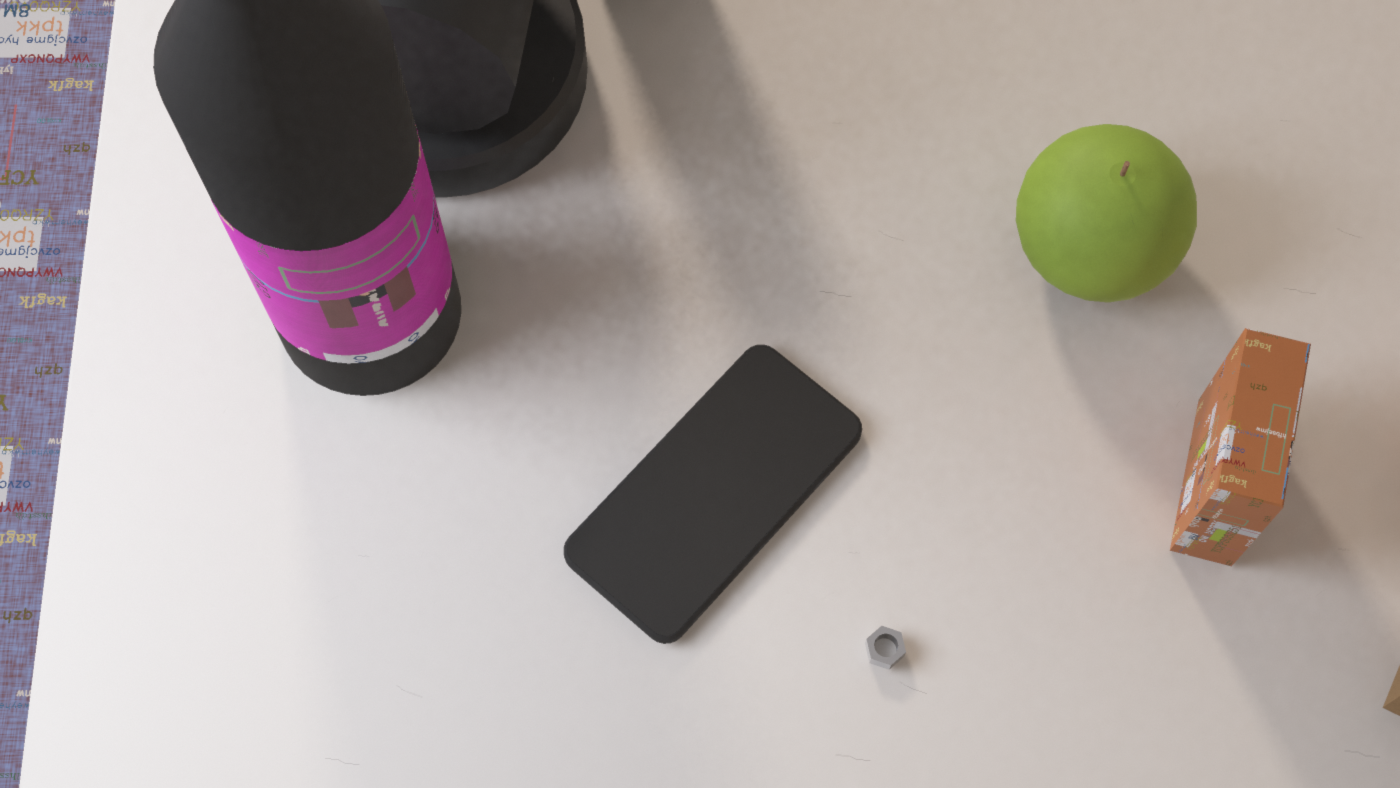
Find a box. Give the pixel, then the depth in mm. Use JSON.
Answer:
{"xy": [1241, 447], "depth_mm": 820}

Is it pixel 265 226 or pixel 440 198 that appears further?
pixel 440 198

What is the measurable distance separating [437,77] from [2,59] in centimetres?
121.2

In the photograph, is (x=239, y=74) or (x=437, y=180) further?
(x=437, y=180)

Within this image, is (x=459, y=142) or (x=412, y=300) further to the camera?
(x=459, y=142)

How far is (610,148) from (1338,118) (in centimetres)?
36.5

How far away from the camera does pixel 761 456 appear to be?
900mm

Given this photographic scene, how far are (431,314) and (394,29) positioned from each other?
0.423ft

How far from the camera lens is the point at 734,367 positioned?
917 millimetres

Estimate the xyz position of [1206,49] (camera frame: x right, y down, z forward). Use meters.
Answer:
(0.258, -0.175, 0.992)

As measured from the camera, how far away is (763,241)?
3.119 feet

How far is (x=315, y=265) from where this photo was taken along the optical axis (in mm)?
788

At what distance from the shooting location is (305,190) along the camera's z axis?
731mm

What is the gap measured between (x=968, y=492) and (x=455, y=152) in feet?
0.955

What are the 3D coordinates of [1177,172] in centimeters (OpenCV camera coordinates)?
(21.8, -10.1, 88.8)

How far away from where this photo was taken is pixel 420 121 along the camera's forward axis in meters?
0.910

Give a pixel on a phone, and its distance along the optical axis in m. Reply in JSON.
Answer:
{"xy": [712, 493], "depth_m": 0.893}

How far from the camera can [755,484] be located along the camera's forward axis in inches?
35.24

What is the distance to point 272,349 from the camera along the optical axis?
0.929 m
